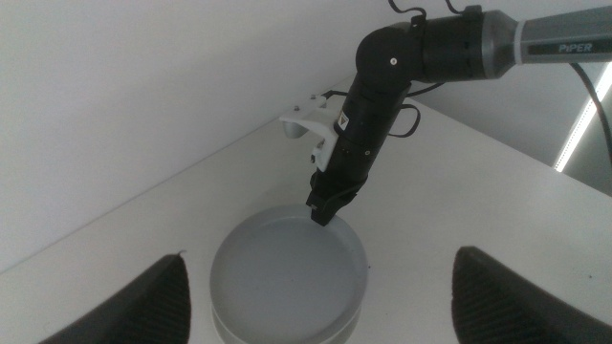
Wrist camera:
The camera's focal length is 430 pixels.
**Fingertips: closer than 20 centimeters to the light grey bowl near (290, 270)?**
No.

